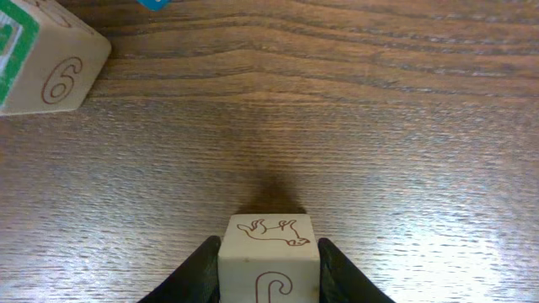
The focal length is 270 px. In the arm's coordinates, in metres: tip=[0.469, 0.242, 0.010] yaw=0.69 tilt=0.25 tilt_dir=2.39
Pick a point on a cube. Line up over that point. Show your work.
Cube: at (55, 51)
Where the gripper would land: (266, 250)
Gap right in the picture ≈ -0.060 m
Gap up in the picture ≈ 0.065 m
Picture right, in the arm's axes = (cos(yaw), sin(yaw)) = (cos(0.69), sin(0.69)) = (0.771, 0.637)
Picture up, in the arm's axes = (-sin(yaw), cos(yaw)) = (-0.637, 0.771)
Move = gap right × picture right + gap up × picture up = -0.060 × (0.771, 0.637) + 0.065 × (-0.637, 0.771) = (-0.088, 0.012) m
Goal = tip + move = (0.469, 0.242) + (-0.088, 0.012) = (0.381, 0.254) m
Length of the move = √((-0.088)² + 0.012²) = 0.089 m
Lined up before moving (within 0.02 m)? 0.089 ≥ 0.02, so no
